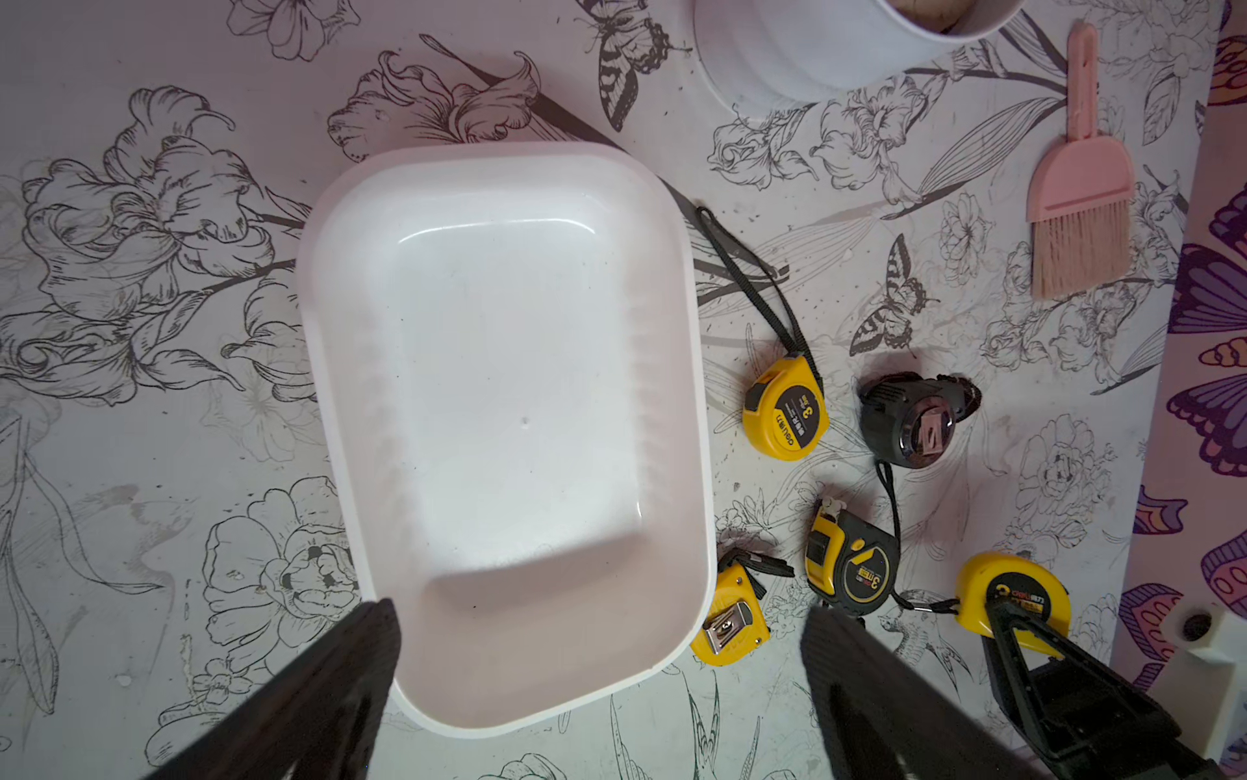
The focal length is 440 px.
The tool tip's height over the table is 7 inches.
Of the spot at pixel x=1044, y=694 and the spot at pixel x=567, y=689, the spot at pixel x=567, y=689 is lower.
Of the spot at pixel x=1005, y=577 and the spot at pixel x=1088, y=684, the spot at pixel x=1005, y=577 is lower.
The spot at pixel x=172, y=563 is 0 inches above the table.
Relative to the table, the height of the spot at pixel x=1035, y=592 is 3 inches.
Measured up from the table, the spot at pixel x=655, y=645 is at 2 inches.
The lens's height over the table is 10 inches.
